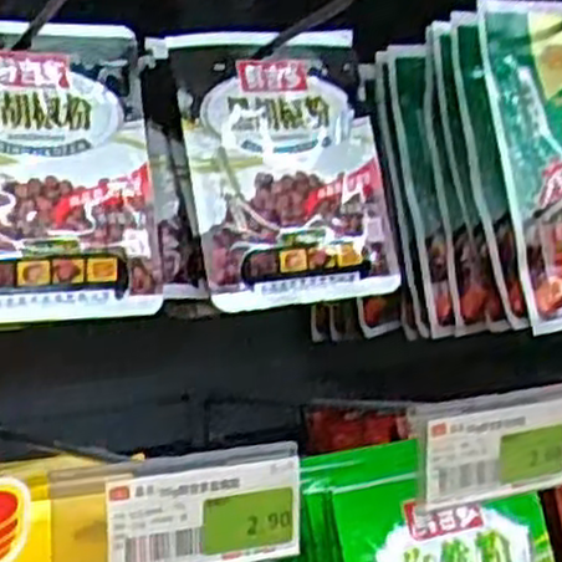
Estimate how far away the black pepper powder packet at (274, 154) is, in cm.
57.1
